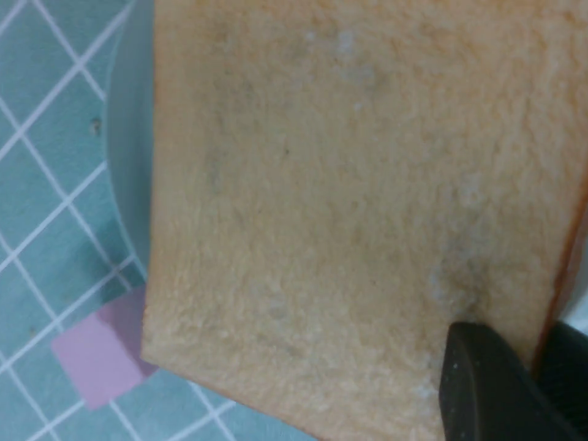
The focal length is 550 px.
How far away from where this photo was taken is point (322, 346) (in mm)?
135

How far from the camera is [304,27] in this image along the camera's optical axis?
12.3cm

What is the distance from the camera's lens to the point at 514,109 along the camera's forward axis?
0.108 metres

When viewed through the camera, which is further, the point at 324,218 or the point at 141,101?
the point at 141,101

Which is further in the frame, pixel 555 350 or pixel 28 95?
pixel 28 95

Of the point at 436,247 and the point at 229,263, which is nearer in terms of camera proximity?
the point at 436,247

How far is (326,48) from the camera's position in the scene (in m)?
0.122

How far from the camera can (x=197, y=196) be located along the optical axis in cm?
14.3

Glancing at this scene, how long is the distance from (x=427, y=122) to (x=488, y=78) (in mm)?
14

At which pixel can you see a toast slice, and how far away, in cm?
[351, 202], 12.8 cm

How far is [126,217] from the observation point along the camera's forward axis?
0.218m

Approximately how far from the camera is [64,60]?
23.7 cm

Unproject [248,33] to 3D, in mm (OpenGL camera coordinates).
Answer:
(-10, 43, -128)

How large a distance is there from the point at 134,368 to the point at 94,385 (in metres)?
0.021

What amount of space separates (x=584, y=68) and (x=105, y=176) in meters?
0.193

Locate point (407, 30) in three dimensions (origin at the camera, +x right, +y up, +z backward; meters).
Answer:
(0.023, 0.039, -0.115)

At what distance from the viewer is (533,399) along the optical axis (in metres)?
0.084

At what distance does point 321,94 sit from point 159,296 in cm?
7.2
